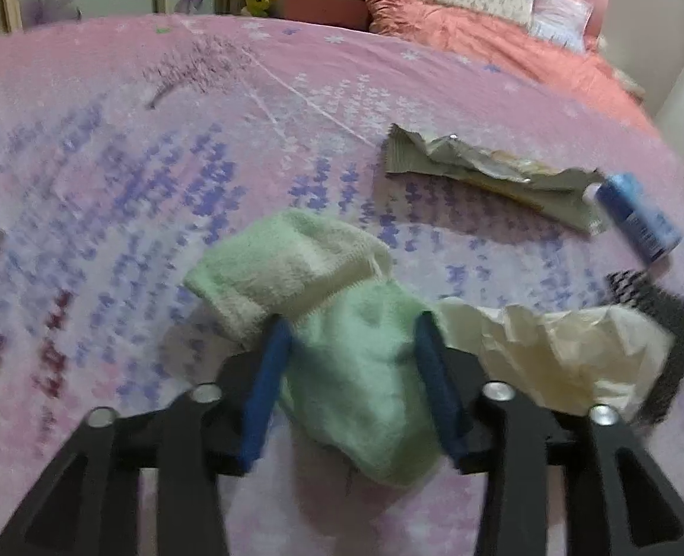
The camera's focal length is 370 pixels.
Q1. Does the camera see the surface at (474, 451) from a shorter distance than the pale green towel at (331, 278)?
A1. yes

Q2. Please give distance of the torn grey wrapper at (479, 165) from the crumpled white tissue at (544, 343). Use millimeters. Just the number.
A2. 108

Q3. Could you estimate how far the crumpled white tissue at (544, 343) is from the camera (millimeters)? Just the number.
A3. 116

Q4. Which one is closer up, the surface at (179, 407) or the torn grey wrapper at (479, 165)?
A4. surface at (179, 407)

Q5. From where the camera sits, does the surface at (471, 259) lie nearer than the surface at (423, 526)?
A5. no

Q6. Does the gap between the lens and the surface at (461, 130) exceed 600 millimetres?
A6. no

Q7. How far does the surface at (108, 299) lie from the point of view of this shot (millimeters)? Just the number.
A7. 134

